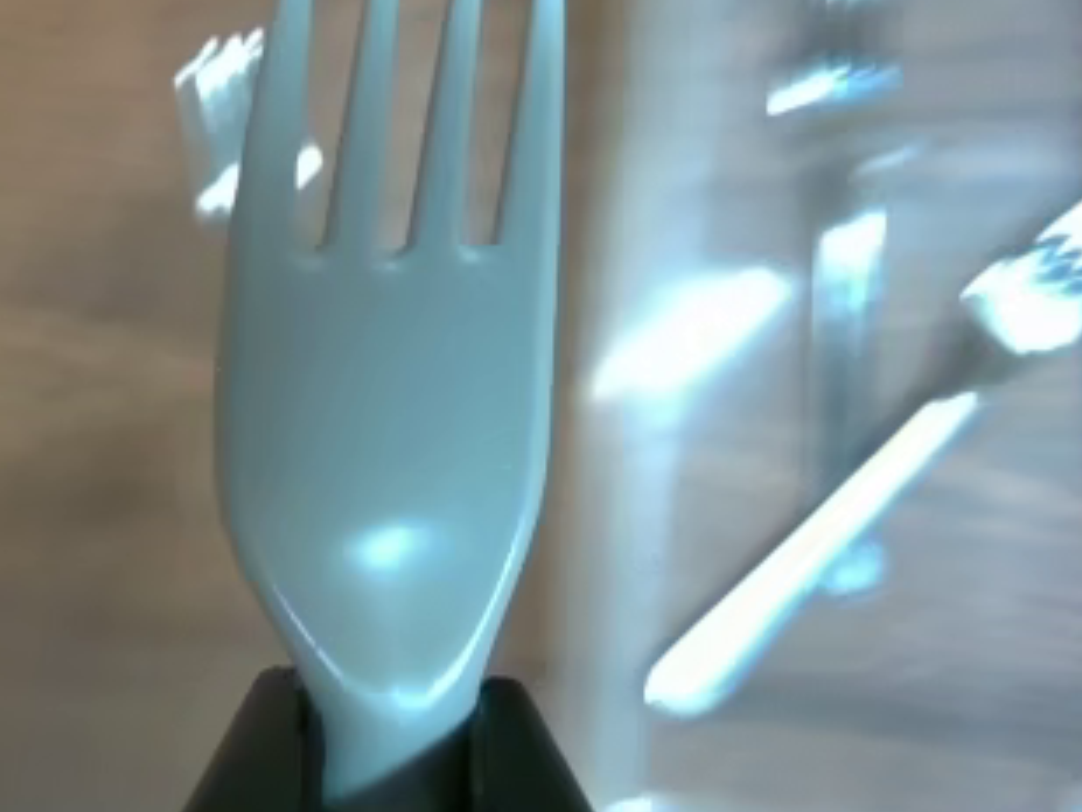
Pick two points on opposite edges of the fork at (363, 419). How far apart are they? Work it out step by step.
True size: about 2.7 cm
Edges: (220, 415), (549, 426)
Size in pixels = sqrt((549 - 220)^2 + (426 - 415)^2) = 329 px
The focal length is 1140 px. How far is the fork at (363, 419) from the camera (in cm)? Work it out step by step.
Distance = focal length * true size / size in pixels = 1140 * 2.7 / 329 = 9.4 cm
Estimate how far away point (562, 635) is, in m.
0.306
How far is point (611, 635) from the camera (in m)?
0.307
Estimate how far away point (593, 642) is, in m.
0.307
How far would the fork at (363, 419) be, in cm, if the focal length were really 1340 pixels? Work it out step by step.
Distance = focal length * true size / size in pixels = 1340 * 2.7 / 329 = 11.0 cm
